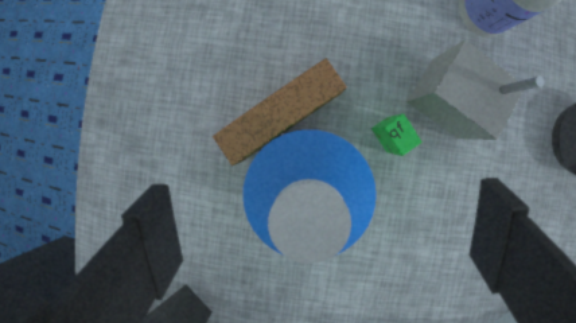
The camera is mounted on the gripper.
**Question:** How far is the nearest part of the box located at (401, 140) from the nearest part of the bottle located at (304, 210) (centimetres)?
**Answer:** 3 cm

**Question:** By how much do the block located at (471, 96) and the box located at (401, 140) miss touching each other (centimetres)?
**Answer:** 2 cm

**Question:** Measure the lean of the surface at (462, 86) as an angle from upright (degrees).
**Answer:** 90 degrees

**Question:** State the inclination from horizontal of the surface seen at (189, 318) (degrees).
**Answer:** 90 degrees

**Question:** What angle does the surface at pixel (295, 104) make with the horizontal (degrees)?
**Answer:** 0 degrees

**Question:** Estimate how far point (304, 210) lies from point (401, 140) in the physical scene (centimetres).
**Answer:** 16 cm

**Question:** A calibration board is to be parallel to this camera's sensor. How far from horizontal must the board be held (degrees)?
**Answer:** 5 degrees

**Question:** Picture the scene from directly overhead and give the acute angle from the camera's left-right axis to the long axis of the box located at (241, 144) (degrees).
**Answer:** 35 degrees

